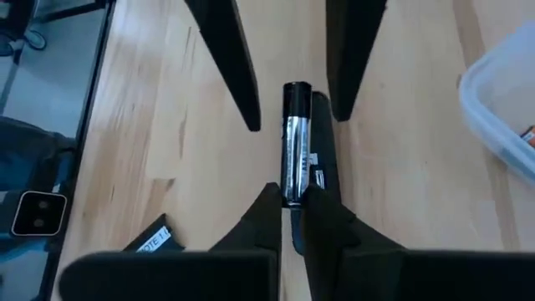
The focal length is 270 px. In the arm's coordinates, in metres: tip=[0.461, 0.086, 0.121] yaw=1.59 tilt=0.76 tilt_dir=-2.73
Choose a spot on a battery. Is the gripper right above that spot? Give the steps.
Battery: pixel (292, 181)
Spot straight below the gripper: (292, 196)
Offset right in the image ≈ 0.004 m
Offset up in the image ≈ 0.003 m
Image right, in the arm's axes = (cos(yaw), sin(yaw)) = (cos(1.59), sin(1.59)) = (-0.019, 1.000)
Image up, in the arm's axes = (-sin(yaw), cos(yaw)) = (-1.000, -0.019)
Move = offset right · image right + offset up · image up = 0.004 · (-0.019, 1.000) + 0.003 · (-1.000, -0.019) = (-0.003, 0.004) m
Target = tip + move = (0.461, 0.086) + (-0.003, 0.004) = (0.458, 0.090) m
Length of the move = √((-0.003)² + 0.004²) = 0.005 m
Lined up (within 0.02 m)? 0.005 < 0.02, so yes
